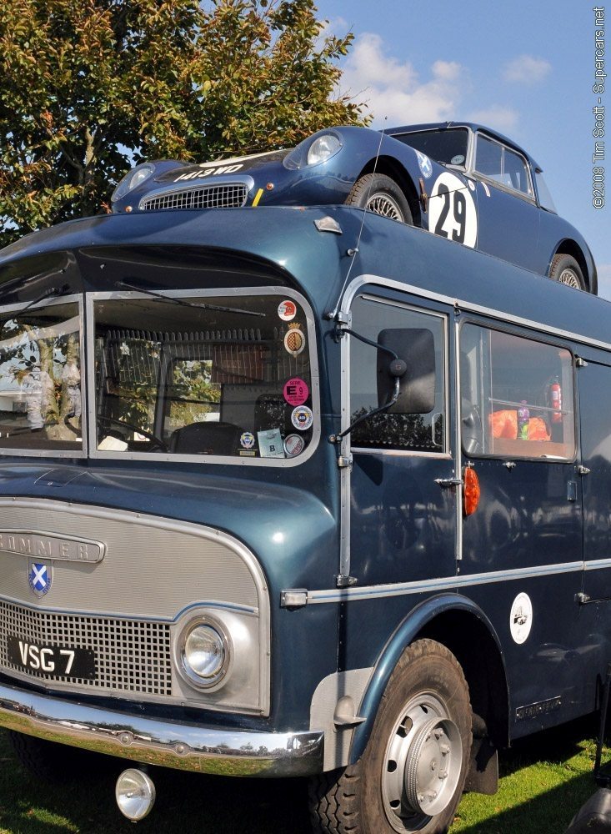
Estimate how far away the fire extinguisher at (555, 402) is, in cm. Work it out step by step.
Edge pixels: (555, 381), (558, 422)
Real span ≈ 22.1 cm
Apparent span = √((558 - 555)² + (422 - 381)²) = 41 px
Focal length ≈ 1030 px
Distance from the camera = focal length × real span / apparent span = 1030 × 22.1 / 41 = 555.2 cm
